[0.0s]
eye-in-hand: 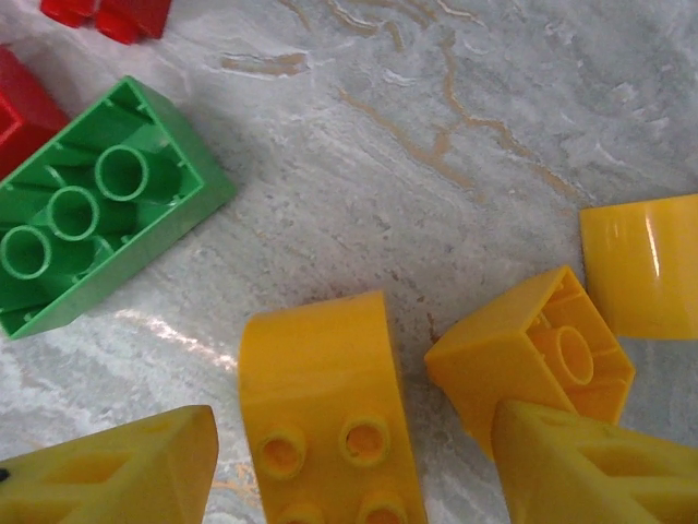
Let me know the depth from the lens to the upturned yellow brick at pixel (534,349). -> ~0.08 meters
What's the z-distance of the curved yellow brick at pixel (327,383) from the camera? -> ~0.08 meters
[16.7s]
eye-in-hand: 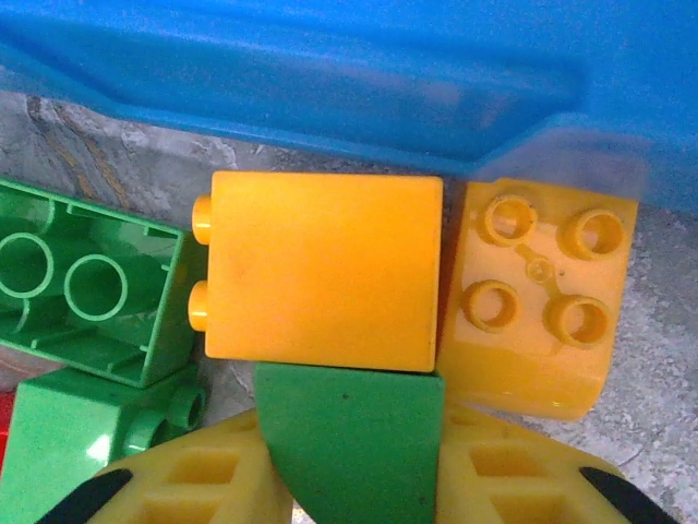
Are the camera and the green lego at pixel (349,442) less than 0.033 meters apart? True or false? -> false
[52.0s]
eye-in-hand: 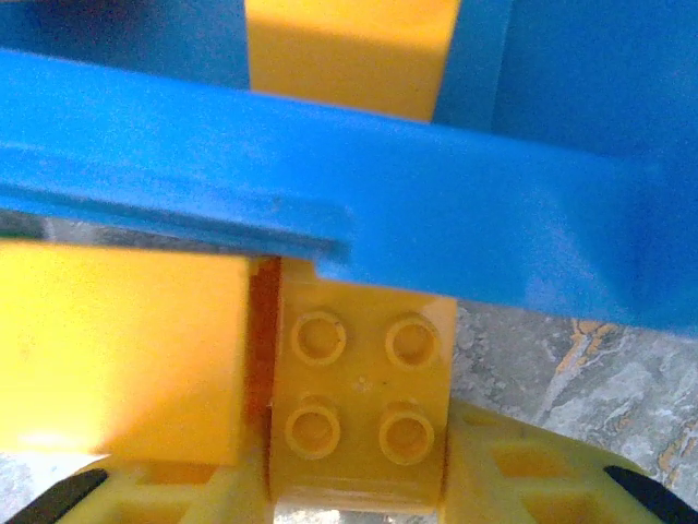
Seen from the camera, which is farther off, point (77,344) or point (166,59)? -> point (166,59)
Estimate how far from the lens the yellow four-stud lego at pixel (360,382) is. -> ~0.07 meters
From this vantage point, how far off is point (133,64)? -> ~0.09 meters
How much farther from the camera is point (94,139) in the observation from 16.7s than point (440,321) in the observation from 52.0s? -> 0.03 meters
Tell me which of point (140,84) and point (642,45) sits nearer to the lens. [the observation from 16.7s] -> point (642,45)
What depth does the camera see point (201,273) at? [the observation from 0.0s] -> ~0.12 meters
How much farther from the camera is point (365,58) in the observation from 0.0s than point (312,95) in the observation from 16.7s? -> 0.05 meters
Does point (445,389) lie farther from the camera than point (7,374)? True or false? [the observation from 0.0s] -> false
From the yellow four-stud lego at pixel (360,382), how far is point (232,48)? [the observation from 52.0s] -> ~0.07 meters
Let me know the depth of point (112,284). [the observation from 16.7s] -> ~0.09 meters
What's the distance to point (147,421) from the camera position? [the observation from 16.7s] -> ~0.08 meters
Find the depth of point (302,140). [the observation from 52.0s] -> ~0.04 meters
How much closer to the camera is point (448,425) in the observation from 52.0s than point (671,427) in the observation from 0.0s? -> 0.03 meters
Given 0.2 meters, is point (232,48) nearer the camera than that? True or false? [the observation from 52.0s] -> true
